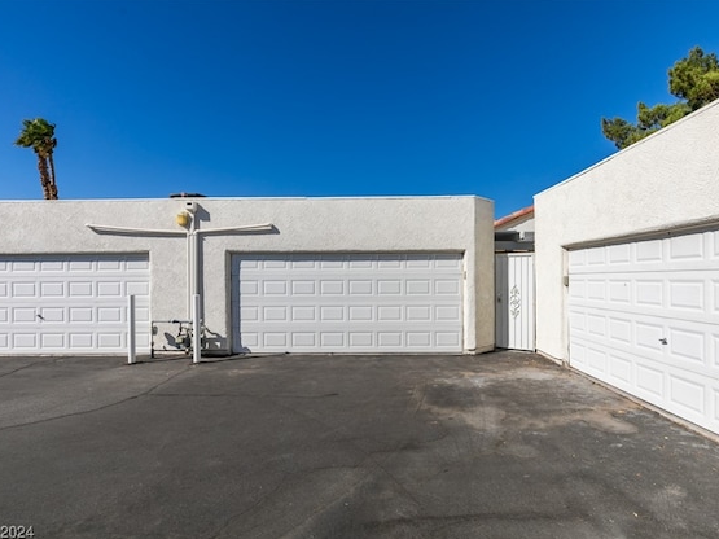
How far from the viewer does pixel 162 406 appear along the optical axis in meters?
5.58

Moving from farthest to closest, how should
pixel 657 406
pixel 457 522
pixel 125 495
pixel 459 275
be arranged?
1. pixel 459 275
2. pixel 657 406
3. pixel 125 495
4. pixel 457 522

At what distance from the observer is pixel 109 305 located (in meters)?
9.35

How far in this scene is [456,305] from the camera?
885 centimetres

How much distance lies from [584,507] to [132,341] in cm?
879

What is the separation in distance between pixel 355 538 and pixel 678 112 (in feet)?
53.5

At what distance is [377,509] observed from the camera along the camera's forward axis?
294 centimetres

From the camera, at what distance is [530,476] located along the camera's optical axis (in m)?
3.35

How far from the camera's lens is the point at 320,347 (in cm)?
908

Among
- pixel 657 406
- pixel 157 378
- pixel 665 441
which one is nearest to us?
pixel 665 441

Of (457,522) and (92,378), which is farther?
(92,378)

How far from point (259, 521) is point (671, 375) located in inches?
206

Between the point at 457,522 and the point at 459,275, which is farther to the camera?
the point at 459,275

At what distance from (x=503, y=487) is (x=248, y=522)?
7.01ft

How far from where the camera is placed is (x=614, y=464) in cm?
352

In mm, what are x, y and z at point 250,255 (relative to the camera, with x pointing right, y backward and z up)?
(-2670, -9315, 325)

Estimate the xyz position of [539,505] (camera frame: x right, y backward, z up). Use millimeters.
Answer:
(1461, -2919, -1915)

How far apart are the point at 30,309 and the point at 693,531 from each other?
1253cm

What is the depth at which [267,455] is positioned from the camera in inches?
155

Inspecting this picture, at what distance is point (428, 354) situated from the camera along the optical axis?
885cm

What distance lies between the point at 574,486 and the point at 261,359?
694cm

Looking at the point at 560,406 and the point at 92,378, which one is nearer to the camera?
the point at 560,406

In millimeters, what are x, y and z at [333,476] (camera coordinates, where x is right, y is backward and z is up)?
(-235, -3473, -1940)
